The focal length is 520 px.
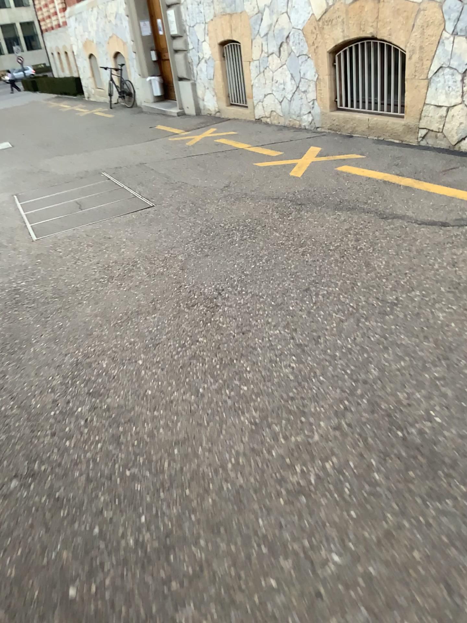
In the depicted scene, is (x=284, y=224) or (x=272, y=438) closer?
(x=272, y=438)

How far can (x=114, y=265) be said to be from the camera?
3867 mm

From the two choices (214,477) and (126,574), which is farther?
(214,477)

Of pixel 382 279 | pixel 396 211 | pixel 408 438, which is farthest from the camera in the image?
pixel 396 211

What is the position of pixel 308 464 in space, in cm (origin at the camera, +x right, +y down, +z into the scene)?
(26, 55, 178)

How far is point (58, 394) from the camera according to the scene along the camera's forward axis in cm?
246

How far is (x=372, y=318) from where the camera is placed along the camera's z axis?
2561 millimetres

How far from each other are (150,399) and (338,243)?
182 centimetres

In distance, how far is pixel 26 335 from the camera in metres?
3.08

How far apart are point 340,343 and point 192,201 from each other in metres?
2.94

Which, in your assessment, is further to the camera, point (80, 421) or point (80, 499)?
point (80, 421)

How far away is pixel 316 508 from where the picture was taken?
5.30 feet

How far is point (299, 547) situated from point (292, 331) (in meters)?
1.24

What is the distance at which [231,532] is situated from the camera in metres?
1.60

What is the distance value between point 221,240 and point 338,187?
4.40ft

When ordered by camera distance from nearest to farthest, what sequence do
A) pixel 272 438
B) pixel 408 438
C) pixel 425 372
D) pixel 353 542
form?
1. pixel 353 542
2. pixel 408 438
3. pixel 272 438
4. pixel 425 372

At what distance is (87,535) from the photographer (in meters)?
1.68

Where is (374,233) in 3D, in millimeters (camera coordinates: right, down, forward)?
(972, -486, 3523)

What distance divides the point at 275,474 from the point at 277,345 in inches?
32.5

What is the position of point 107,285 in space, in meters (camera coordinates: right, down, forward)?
(-0.87, -0.14, 3.56)

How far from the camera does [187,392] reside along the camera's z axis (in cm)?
228

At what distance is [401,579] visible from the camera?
1.37 m

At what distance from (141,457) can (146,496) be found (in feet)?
0.66
